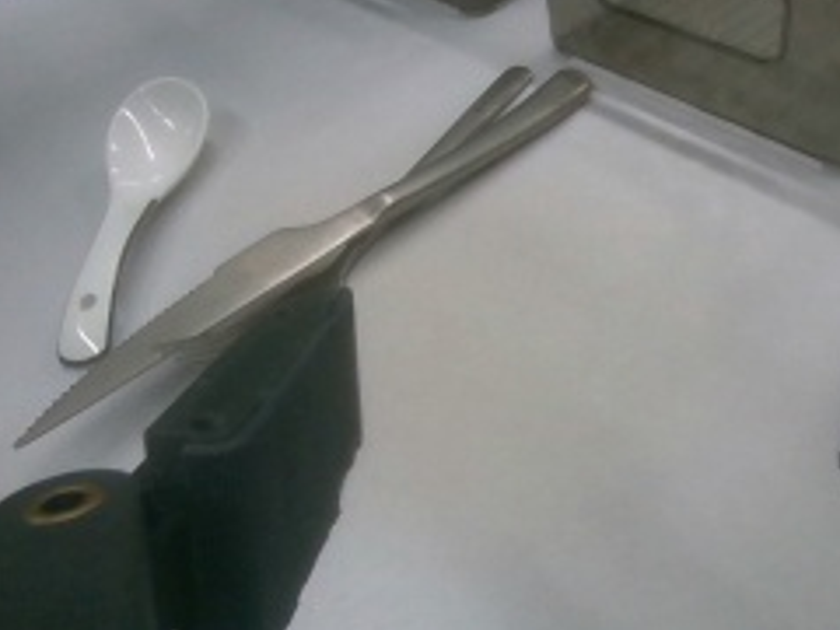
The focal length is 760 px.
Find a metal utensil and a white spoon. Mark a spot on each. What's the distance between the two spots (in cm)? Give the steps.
Metal utensil: pixel (306, 257), depth ≈ 24.3 cm
White spoon: pixel (155, 131), depth ≈ 31.0 cm
Offset in the image plane ≈ 9.8 cm
Depth offset = 31.0 - 24.3 = 6.7 cm
Distance = √(offset in the image plane² + depth offset²) = √(9.8² + 6.7²) = 11.9 cm
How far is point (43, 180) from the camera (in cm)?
31.7
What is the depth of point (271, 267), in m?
0.240
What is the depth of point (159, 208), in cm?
29.4
